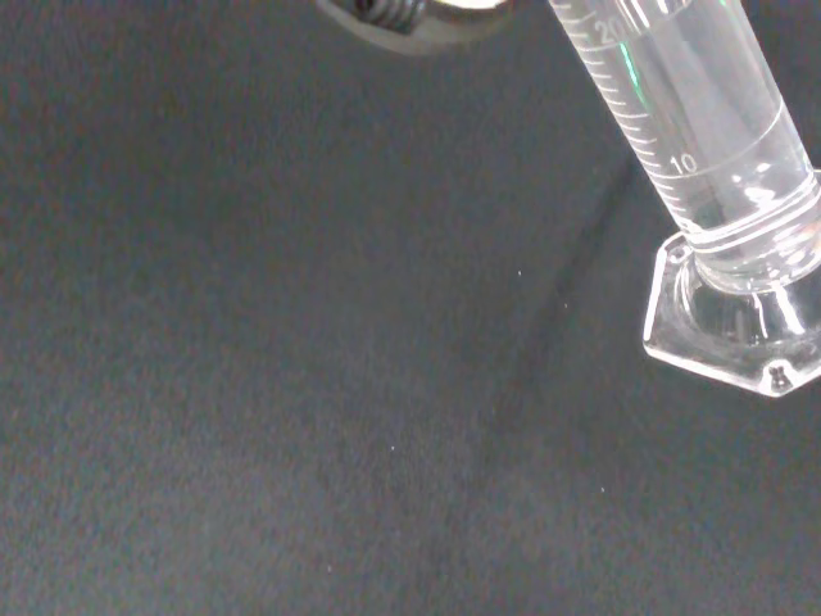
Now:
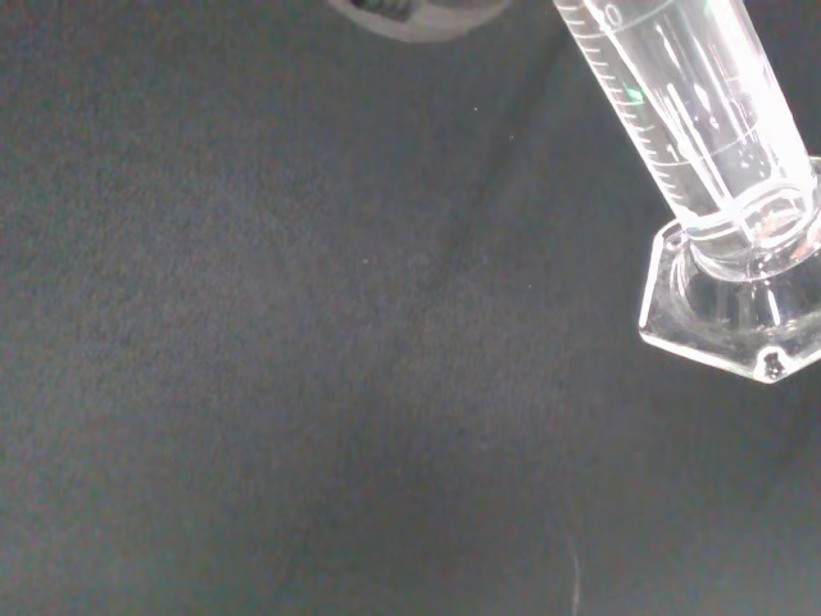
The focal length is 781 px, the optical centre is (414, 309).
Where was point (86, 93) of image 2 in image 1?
[95, 255]
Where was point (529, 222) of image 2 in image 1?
[592, 408]
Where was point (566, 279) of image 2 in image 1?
[647, 483]
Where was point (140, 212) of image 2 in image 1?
[139, 383]
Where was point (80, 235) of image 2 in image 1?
[71, 408]
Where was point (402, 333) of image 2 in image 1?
[439, 543]
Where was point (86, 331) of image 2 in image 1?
[66, 522]
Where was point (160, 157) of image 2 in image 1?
[166, 323]
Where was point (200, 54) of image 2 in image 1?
[216, 217]
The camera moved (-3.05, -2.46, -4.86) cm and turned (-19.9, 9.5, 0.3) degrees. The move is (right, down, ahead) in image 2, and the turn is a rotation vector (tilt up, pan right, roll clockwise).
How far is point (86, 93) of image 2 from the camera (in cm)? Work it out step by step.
In image 1: (95, 255)
Lens distortion: small
With the camera's turn undone = (95, 255) rotated by (19.9, -9.5, -0.3) degrees = (-112, -54)
Shift in x = -112 − 86 = -198 px
Pixels from centre = -112 − 414 = -526 px
Depth = (focal length × move right − pixels from centre × move ahead) / shift = (781 × (-3.05) − (-526) × (-4.86)) / (-198) = (-2382.05 − 2556.36) / (-198) = -4938.41 / (-198) = 24.9 cm
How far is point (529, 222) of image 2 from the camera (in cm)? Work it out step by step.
In image 1: (592, 408)
Lens distortion: small
With the camera's turn undone = (592, 408) rotated by (19.9, -9.5, -0.3) degrees = (460, 133)
Shift in y = 133 − 222 = -89 px
Pixels from centre = 133 − 309 = -176 px
Depth = (focal length × move down − pixels from centre × move ahead) / shift = (781 × (-2.46) − (-176) × (-4.86)) / (-89) = (-1921.26 − 855.36) / (-89) = -2776.62 / (-89) = 31.2 cm
